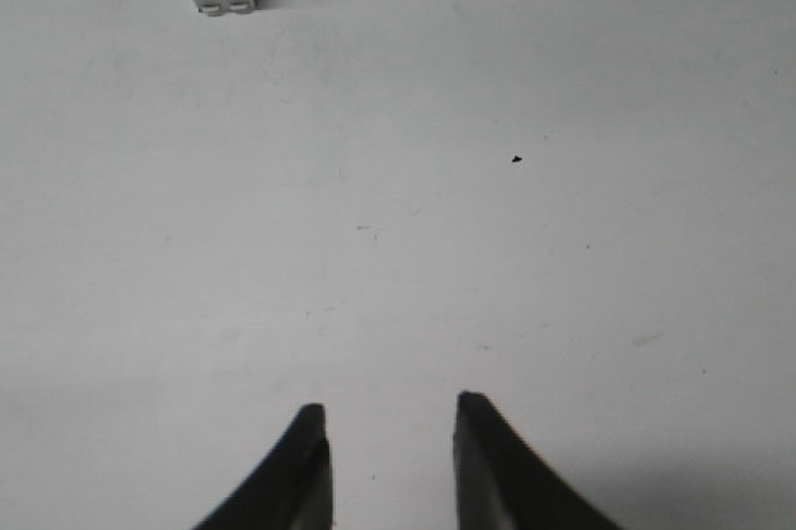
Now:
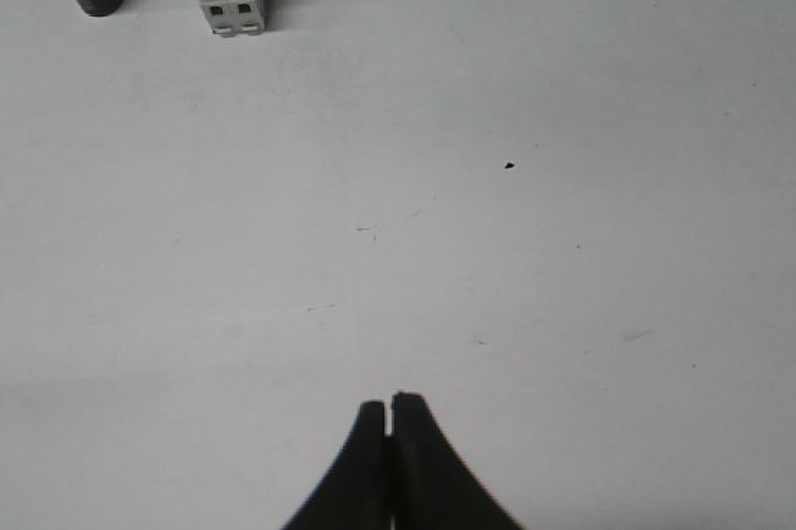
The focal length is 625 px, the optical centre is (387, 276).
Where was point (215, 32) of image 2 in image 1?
[201, 11]
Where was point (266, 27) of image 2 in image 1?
[256, 5]
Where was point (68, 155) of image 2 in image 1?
[48, 147]
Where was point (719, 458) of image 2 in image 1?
[726, 465]
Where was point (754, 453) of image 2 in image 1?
[762, 460]
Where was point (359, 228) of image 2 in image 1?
[359, 226]
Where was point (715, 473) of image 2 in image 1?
[722, 481]
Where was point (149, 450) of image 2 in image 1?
[146, 462]
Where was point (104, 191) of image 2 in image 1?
[89, 186]
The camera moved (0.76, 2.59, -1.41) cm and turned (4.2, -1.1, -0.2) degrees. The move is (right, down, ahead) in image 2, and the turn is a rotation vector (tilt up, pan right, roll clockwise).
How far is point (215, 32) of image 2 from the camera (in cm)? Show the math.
Match in image 1: (201, 11)
Lens distortion: small
Without the rotation = (201, 11) rotated by (-4.2, 1.1, 0.2) degrees = (220, 64)
Parallax in y = 64 - 32 = 32 px
Pixels from centre = 64 - 276 = -212 px
Depth = (focal length · move down - pixels from centre · move ahead) / parallax = (625 · 2.59 - (-212) · (-1.41)) / 32 = (1618.75 - 298.92) / 32 = 1319.83 / 32 = 41.2 cm
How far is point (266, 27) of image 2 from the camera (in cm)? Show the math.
Match in image 1: (256, 5)
Lens distortion: small
Without the rotation = (256, 5) rotated by (-4.2, 1.1, 0.2) degrees = (273, 58)
Parallax in y = 58 - 27 = 31 px
Pixels from centre = 58 - 276 = -218 px
Depth = (focal length · move down - pixels from centre · move ahead) / parallax = (625 · 2.59 - (-218) · (-1.41)) / 31 = (1618.75 - 307.38) / 31 = 1311.37 / 31 = 42.3 cm
